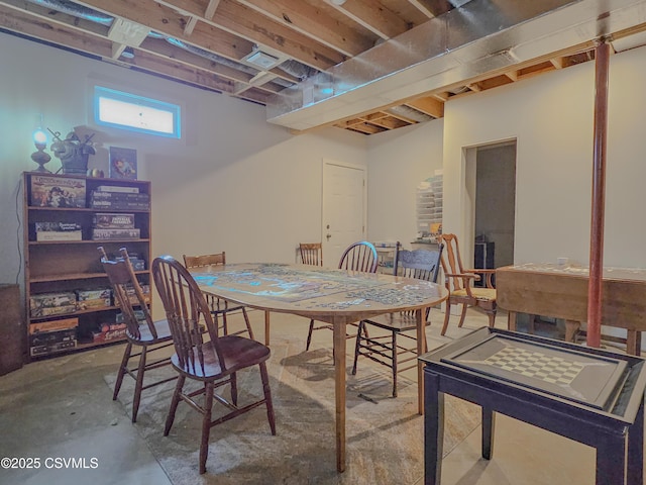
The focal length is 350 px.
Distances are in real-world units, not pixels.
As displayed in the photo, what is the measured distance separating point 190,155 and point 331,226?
7.78 ft

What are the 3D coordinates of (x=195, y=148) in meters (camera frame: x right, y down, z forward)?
(-1.48, -1.09, 4.04)

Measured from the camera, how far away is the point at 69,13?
256cm

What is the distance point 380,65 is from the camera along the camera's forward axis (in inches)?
122

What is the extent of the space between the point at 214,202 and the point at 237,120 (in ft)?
3.56

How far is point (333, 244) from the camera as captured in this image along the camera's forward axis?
558 centimetres

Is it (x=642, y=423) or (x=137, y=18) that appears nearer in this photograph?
(x=642, y=423)

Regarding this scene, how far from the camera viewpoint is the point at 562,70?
3.50 meters

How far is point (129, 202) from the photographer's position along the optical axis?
128 inches

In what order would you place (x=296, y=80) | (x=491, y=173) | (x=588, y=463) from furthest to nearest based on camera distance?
(x=491, y=173) > (x=296, y=80) > (x=588, y=463)

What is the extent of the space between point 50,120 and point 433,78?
3.41 m

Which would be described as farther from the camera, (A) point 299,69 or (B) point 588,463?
(A) point 299,69

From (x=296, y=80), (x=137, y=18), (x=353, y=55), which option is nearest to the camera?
(x=137, y=18)

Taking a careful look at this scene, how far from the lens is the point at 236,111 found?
437 centimetres

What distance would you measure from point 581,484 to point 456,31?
2.80 m

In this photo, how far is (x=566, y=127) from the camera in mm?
3514

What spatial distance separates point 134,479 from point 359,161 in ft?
17.0

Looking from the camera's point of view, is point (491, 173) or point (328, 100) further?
point (491, 173)

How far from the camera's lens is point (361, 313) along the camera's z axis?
1494 mm

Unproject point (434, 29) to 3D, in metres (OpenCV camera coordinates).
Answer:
(0.86, -1.64, 2.69)

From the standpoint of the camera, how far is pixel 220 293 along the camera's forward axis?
74.0 inches

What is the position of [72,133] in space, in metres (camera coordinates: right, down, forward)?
(-2.22, -0.96, 3.09)

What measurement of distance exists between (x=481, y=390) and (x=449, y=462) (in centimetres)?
81
